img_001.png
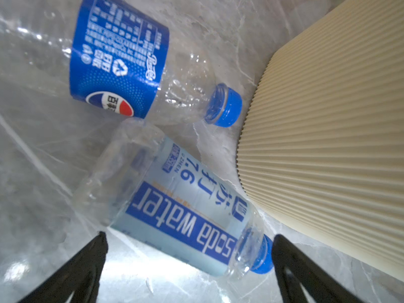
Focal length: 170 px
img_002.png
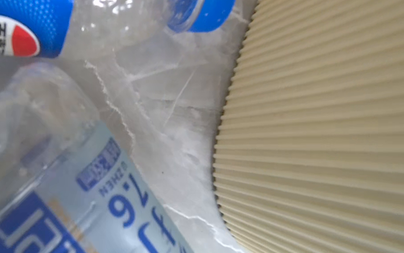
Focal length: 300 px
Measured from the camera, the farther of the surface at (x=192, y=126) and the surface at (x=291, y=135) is the surface at (x=192, y=126).
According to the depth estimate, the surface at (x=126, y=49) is 14.1cm from the camera.
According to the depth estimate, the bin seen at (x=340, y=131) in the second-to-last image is 10.4cm from the camera.
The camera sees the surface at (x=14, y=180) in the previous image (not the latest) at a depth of 9.8cm.
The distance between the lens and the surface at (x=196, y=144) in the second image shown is 16.2cm.
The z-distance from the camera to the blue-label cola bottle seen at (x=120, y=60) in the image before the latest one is 7.9cm.
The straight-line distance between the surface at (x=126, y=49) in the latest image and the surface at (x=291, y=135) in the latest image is 7.9cm.
